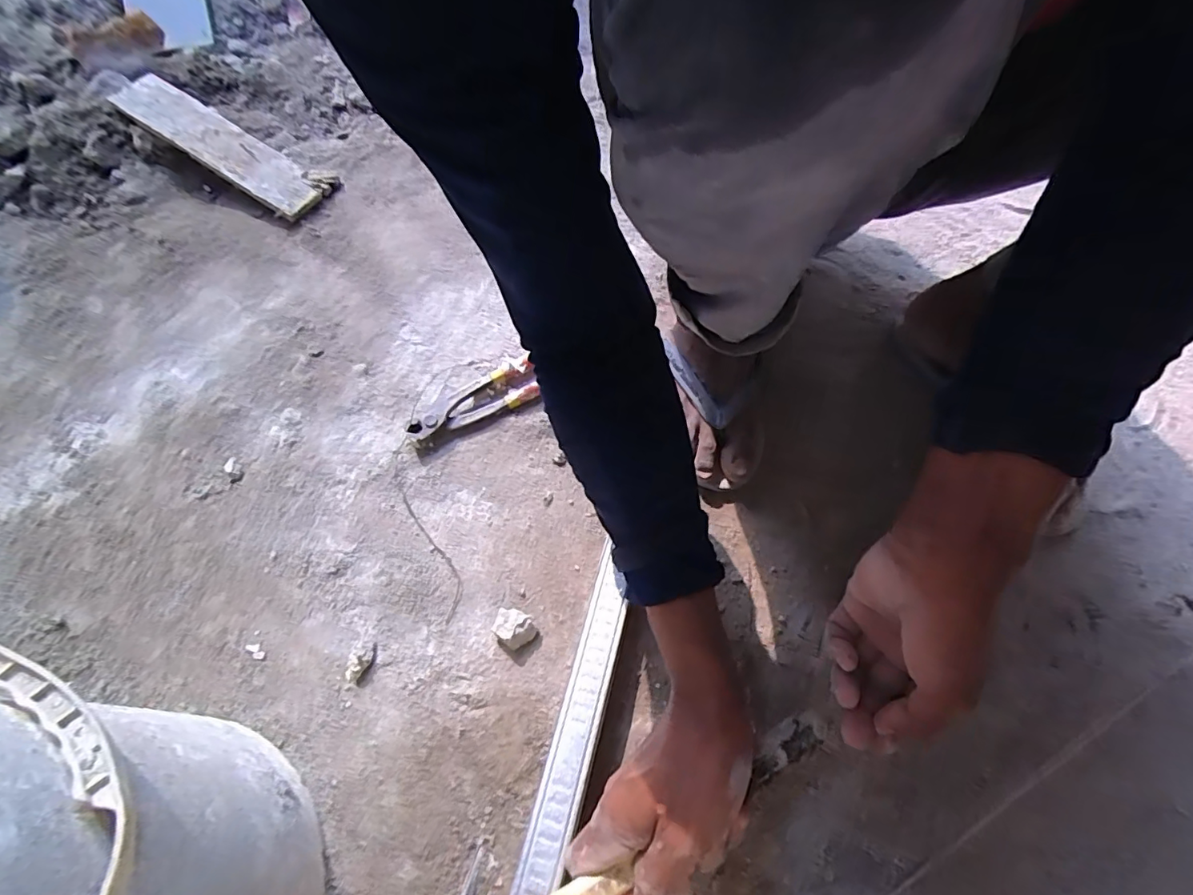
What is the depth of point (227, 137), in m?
0.661
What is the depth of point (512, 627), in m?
0.425
